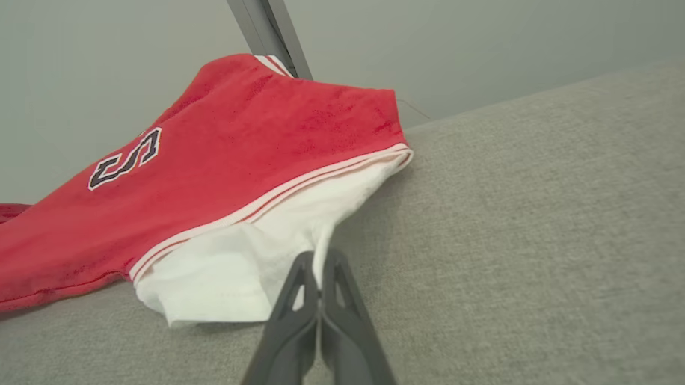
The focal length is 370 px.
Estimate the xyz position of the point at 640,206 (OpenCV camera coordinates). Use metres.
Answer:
(0.110, 0.005, 0.143)

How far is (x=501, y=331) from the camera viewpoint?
120mm

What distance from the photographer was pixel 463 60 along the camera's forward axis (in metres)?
0.507

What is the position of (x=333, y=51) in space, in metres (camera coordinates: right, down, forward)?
(-0.014, -0.183, 0.496)

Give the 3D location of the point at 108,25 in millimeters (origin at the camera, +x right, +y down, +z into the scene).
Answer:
(-317, -227, 488)

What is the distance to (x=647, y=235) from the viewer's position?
0.132m

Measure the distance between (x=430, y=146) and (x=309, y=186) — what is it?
83 millimetres

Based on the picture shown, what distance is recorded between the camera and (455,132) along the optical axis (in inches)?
9.09

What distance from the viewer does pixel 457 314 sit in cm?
12.9

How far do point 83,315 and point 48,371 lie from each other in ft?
0.111

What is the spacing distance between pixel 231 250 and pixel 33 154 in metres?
0.700

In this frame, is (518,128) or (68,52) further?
(68,52)

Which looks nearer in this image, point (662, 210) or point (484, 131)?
point (662, 210)

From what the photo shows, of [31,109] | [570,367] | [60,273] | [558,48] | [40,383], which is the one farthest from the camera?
[31,109]

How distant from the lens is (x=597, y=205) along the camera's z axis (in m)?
0.150

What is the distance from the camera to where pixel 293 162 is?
0.215 m

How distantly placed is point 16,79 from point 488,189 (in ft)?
2.301

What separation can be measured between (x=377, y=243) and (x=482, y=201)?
5.1 centimetres

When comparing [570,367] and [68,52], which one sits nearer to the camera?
[570,367]

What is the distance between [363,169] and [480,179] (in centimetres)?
5.6

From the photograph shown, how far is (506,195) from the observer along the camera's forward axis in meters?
0.169

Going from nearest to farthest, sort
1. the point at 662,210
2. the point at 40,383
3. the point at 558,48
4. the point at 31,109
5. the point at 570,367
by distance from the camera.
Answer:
the point at 570,367 < the point at 662,210 < the point at 40,383 < the point at 558,48 < the point at 31,109

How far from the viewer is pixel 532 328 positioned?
0.118 m
